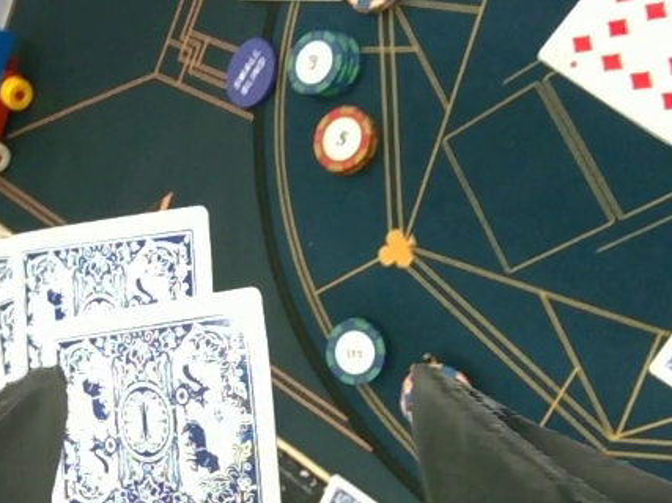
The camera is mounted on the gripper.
1. Can you tell how far the surface at [106, 82] is from the camera? I need it in m. Use a full sentence.
In camera coordinates, the surface at [106, 82] has a depth of 0.568 meters.
2. Find the distance between the surface at [499, 77] and the camera. I need it in m. Use a full sentence.
The camera sees the surface at [499, 77] at a depth of 0.412 meters.
3. please estimate depth for the surface at [115, 140]
I need it in m. Use a full sentence.
The camera sees the surface at [115, 140] at a depth of 0.559 meters.
